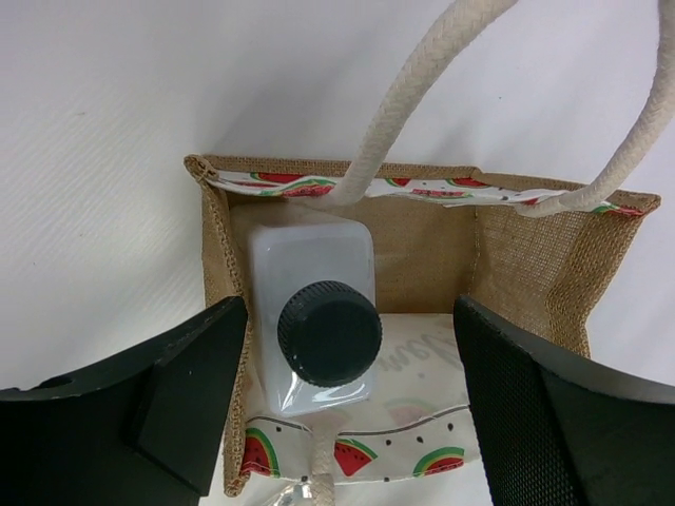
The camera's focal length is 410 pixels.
The range from the camera to the spot at pixel [332, 151] is thirty-one centimetres.
Of the two, the bag located at [527, 263] and the dark round cap located at [314, 328], the farther is the bag.
Looking through the camera, the spot at pixel [650, 180] is about forty centimetres away.
